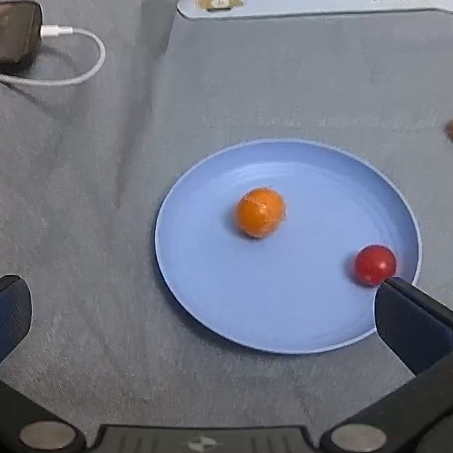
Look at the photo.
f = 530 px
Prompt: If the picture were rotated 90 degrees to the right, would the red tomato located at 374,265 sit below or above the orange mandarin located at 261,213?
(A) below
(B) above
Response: A

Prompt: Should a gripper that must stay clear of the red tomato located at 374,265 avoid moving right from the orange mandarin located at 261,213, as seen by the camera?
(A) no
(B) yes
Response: B

